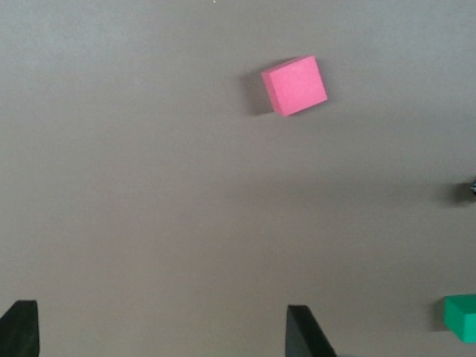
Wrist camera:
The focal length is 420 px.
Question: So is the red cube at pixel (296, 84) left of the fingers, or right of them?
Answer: Right

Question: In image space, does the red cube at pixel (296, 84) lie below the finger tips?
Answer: No

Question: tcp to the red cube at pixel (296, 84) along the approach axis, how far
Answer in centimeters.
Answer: About 37.6 cm

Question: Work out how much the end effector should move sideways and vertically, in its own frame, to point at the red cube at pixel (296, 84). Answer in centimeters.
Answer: 14.3 cm to the right; 13.6 cm up

